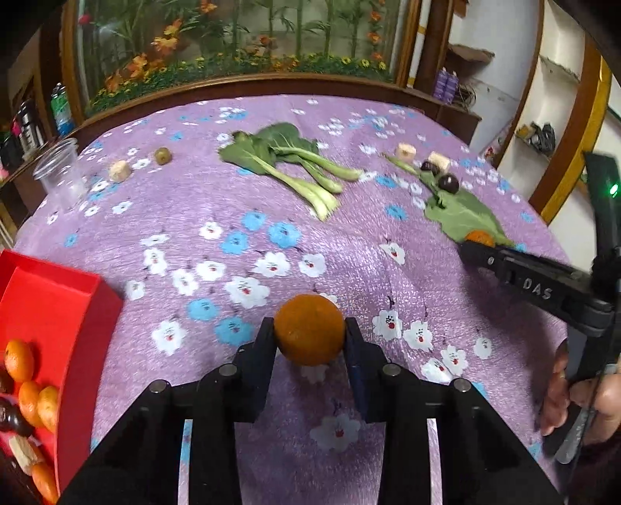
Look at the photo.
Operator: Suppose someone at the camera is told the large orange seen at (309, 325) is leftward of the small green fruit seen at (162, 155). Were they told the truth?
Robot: no
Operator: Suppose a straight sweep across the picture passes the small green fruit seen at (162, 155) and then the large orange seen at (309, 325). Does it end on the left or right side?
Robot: right
